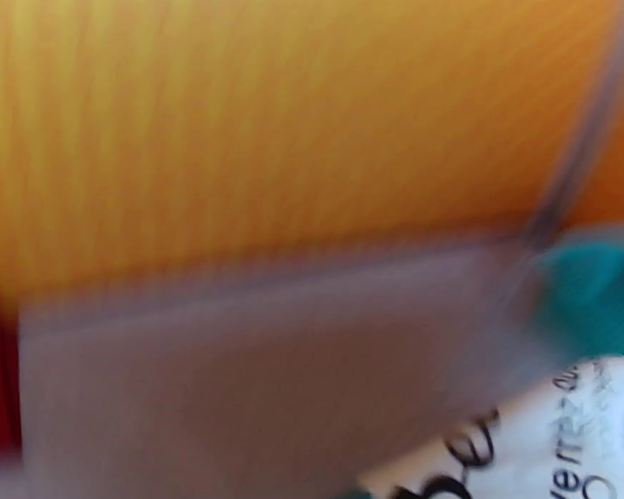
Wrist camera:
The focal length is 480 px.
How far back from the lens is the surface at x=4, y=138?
About 39 centimeters

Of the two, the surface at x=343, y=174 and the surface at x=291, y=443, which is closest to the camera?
The surface at x=291, y=443

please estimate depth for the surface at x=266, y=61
About 46 centimeters

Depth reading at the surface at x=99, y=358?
About 48 centimeters

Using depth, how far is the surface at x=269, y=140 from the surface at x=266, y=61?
About 10 centimeters

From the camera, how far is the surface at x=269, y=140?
About 53 centimeters

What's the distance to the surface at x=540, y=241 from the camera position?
About 78 centimeters

